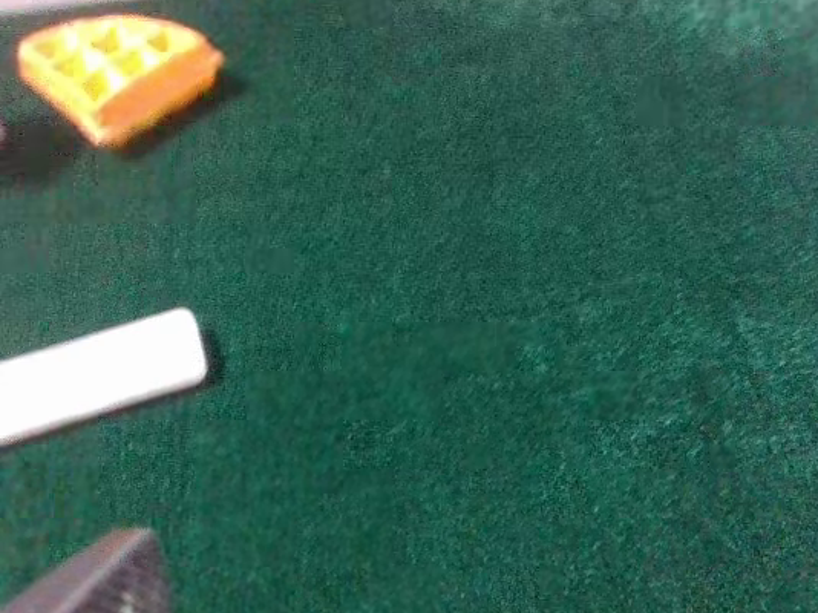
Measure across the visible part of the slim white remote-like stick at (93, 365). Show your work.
Actual size ≈ 4.1 cm
Edges: (85, 337), (108, 413)
Apparent size = √((108 - 85)² + (413 - 337)²) = 79 px
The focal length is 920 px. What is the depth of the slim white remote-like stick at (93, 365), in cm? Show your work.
Distance = focal length × actual size / apparent size = 920 × 4.1 / 79 = 47.7 cm
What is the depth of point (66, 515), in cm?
41.7
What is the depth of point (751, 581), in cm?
38.8
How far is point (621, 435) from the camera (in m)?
0.427
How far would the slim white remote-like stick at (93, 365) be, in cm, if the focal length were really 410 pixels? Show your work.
Distance = focal length × actual size / apparent size = 410 × 4.1 / 79 = 21.3 cm
